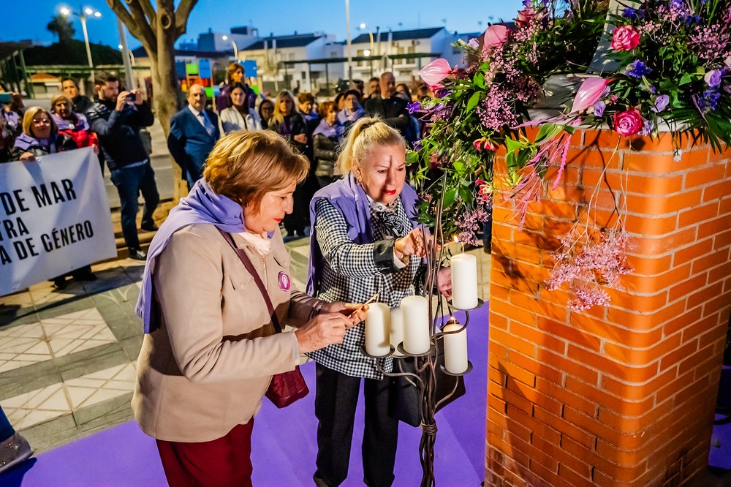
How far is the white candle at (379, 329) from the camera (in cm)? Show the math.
Edges: (378, 302), (377, 357)
True size ~ 17.4 cm
Apparent size = sqrt((378 - 377)**2 + (357 - 302)**2) = 55 px
Focal length ~ 530 px
Depth = focal length * true size / apparent size = 530 * 17.4 / 55 = 167.7 cm
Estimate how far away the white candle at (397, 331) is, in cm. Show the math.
Edges: (396, 307), (396, 350)
True size ~ 13.6 cm
Apparent size = 350 - 307 = 43 px
Depth = focal length * true size / apparent size = 530 * 13.6 / 43 = 167.6 cm
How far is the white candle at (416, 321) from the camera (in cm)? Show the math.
Edges: (414, 295), (416, 355)
True size ~ 17.5 cm
Apparent size = sqrt((416 - 414)**2 + (355 - 295)**2) = 60 px
Depth = focal length * true size / apparent size = 530 * 17.5 / 60 = 154.6 cm
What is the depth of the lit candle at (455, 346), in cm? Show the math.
Edges: (452, 317), (455, 374)
True size ~ 18.4 cm
Apparent size = sqrt((455 - 452)**2 + (374 - 317)**2) = 57 px
Depth = focal length * true size / apparent size = 530 * 18.4 / 57 = 171.1 cm
